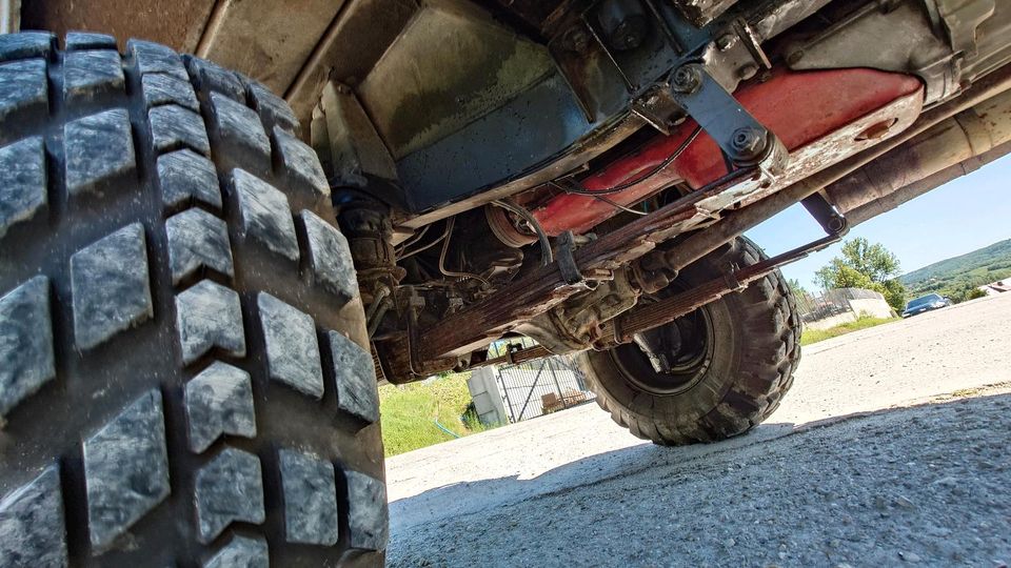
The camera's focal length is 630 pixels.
Can you tell how far the spot at pixel (296, 483) is from the camera?
A. 22.1 cm
B. 70.8 cm
C. 39.6 cm
B. 70.8 cm
How much depth separates the black cable at pixel (640, 178) from the large off-road tire at pixel (713, 361)?
A. 160.1 cm
B. 48.4 cm
C. 88.0 cm
C. 88.0 cm
What's the distance from my viewpoint to the spot at pixel (72, 242)?
A. 103.4 cm
B. 50.7 cm
C. 72.4 cm
D. 147.7 cm
C. 72.4 cm
